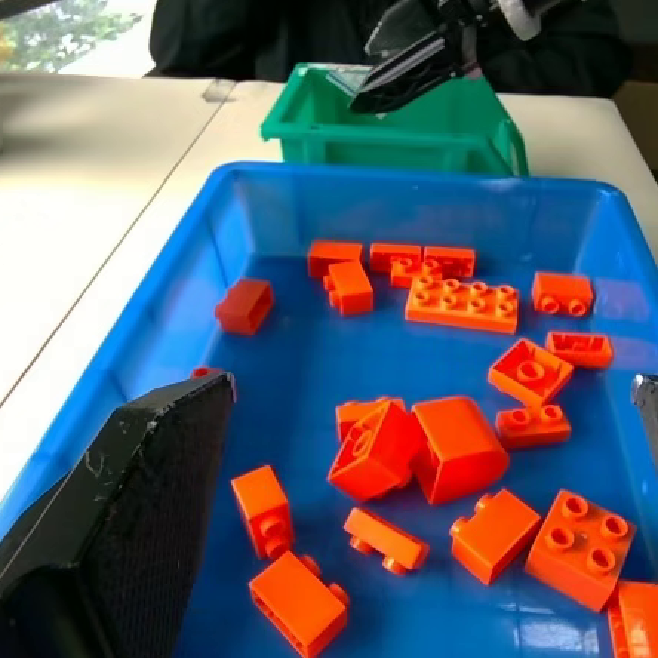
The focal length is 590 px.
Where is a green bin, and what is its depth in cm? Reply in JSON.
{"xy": [452, 117], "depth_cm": 42.3}
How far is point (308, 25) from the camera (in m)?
0.762
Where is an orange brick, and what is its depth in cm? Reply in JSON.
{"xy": [578, 553], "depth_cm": 20.1}
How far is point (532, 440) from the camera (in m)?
0.252
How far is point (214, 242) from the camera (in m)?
0.306
